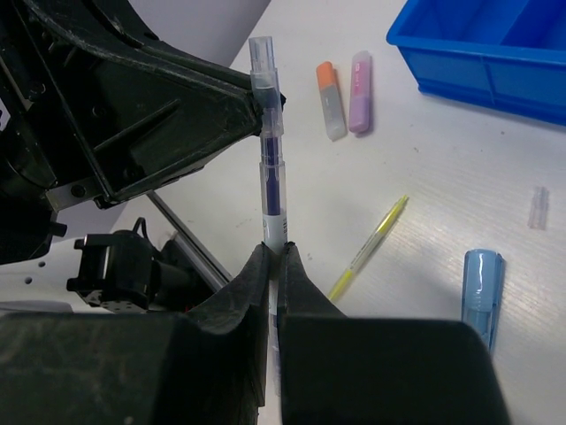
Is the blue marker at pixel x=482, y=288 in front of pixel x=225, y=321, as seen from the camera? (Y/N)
N
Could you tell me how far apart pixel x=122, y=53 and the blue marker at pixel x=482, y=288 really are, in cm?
27.7 centimeters
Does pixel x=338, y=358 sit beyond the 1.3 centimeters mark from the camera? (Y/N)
Y
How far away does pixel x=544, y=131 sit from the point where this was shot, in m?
0.288 meters
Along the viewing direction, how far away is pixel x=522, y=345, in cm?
24.8 centimeters
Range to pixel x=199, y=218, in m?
0.536 meters
